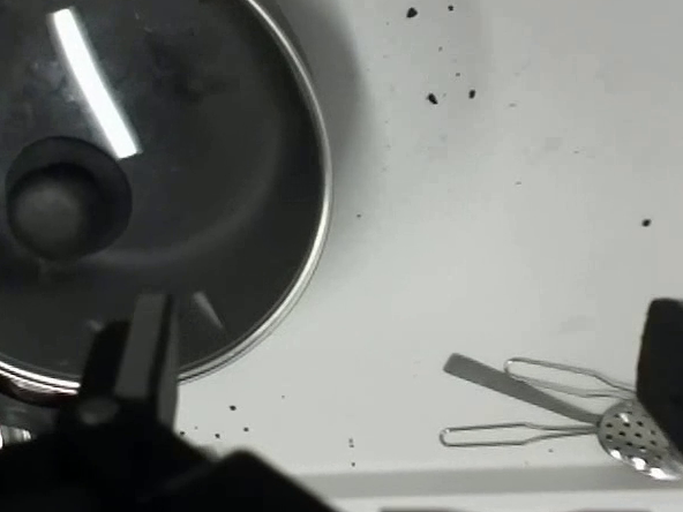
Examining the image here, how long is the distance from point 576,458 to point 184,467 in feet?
1.80

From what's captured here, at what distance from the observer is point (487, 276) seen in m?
0.55

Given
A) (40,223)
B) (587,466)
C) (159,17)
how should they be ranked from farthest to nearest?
(587,466) > (159,17) > (40,223)

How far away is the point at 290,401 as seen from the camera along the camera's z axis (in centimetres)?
60.0

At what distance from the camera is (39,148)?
1.211 ft

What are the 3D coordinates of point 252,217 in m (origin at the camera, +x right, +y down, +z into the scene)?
(-0.055, -0.024, 0.511)

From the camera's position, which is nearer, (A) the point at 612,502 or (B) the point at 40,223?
(B) the point at 40,223

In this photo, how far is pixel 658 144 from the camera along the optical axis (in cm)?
51.3

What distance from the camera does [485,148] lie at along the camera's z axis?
1.684ft

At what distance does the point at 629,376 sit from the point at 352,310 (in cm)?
18.5

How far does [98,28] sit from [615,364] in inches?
15.31

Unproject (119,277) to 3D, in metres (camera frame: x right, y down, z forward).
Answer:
(-0.143, 0.014, 0.531)

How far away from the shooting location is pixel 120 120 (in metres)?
0.49

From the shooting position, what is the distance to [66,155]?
14.35 inches

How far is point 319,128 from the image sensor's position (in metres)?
0.39

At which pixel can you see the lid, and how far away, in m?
(197, 78), 0.474 m

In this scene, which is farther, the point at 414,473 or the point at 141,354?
the point at 414,473

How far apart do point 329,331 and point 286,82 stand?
0.665ft
